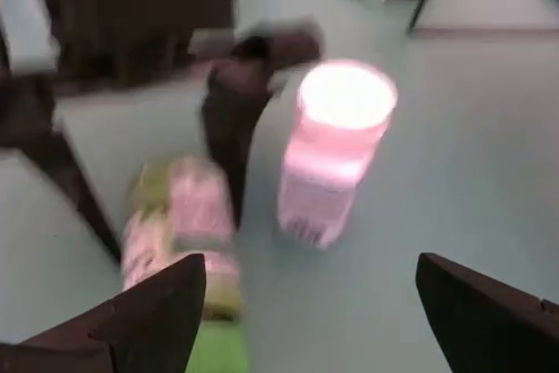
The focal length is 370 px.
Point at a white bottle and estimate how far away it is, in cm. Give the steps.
Location: (347, 97)
Edges: (292, 134), (368, 167)
Apparent size = sqrt((368 - 292)^2 + (167 - 134)^2) = 83 px
True size: about 3.5 cm
Distance from the camera = focal length * true size / apparent size = 370 * 3.5 / 83 = 15.6 cm
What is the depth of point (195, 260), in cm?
10.0
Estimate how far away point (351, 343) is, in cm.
17.2
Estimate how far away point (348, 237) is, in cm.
20.6
